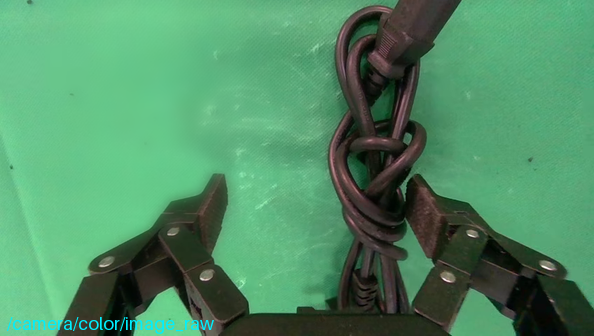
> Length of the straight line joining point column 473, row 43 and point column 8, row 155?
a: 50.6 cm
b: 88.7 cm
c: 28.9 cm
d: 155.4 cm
c
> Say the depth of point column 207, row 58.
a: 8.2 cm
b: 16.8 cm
b
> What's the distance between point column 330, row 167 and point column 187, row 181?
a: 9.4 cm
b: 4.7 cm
a
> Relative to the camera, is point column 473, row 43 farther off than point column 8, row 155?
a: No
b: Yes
a
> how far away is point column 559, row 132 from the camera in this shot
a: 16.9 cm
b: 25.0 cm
a
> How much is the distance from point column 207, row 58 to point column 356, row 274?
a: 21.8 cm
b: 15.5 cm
b
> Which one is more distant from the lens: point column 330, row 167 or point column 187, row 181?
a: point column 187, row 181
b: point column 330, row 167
a
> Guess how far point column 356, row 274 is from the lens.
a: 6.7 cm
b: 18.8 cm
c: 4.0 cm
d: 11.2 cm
b
